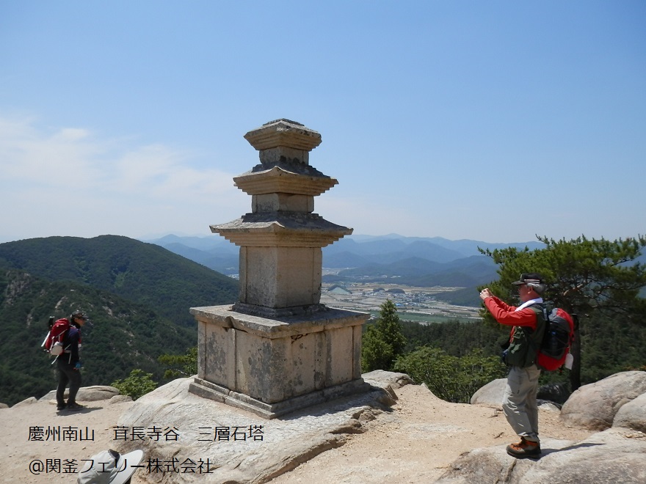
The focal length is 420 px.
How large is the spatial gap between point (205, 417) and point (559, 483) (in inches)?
191

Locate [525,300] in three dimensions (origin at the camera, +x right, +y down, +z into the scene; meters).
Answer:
(2.26, 0.65, 4.69)

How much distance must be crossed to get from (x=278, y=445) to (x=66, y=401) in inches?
275

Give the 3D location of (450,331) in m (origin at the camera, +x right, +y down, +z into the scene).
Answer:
(10.70, 7.56, 35.31)

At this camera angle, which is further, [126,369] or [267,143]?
[126,369]

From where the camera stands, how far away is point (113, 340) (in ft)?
121

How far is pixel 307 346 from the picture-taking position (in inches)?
275

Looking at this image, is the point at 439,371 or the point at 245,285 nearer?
the point at 245,285

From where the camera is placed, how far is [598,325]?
977 inches

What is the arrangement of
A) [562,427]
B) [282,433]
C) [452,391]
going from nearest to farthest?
[282,433]
[562,427]
[452,391]

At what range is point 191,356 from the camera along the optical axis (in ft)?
69.5

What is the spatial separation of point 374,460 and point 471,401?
19.6ft

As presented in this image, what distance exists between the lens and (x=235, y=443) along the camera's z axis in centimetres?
573

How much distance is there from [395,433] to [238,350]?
9.29 feet

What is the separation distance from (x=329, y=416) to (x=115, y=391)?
835cm

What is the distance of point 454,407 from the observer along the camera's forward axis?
26.5 feet

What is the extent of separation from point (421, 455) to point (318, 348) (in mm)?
2350

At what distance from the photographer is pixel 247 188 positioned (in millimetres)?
8062

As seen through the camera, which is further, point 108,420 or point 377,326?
point 377,326

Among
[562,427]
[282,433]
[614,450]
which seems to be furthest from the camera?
[562,427]

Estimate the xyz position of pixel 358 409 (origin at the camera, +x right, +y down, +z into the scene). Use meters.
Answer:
(0.57, 2.67, 6.69)

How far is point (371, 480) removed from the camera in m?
4.73

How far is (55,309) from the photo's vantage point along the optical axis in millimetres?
39438
